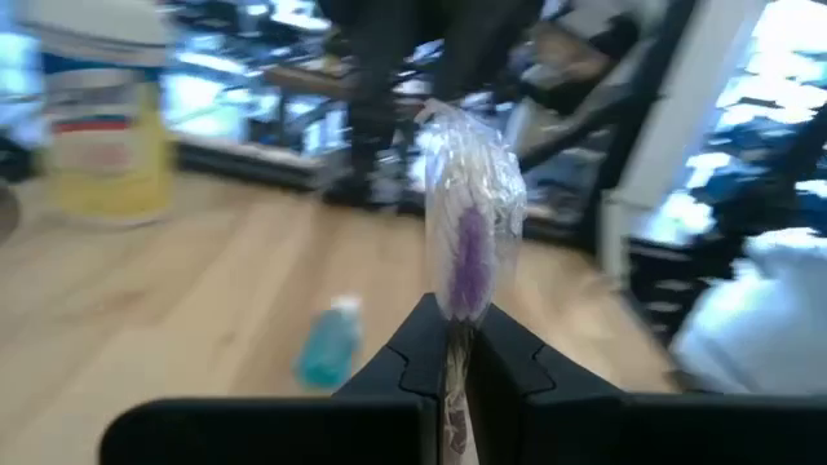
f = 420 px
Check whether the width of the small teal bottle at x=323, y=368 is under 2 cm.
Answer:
No.
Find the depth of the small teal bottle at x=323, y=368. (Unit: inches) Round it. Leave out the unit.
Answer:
12
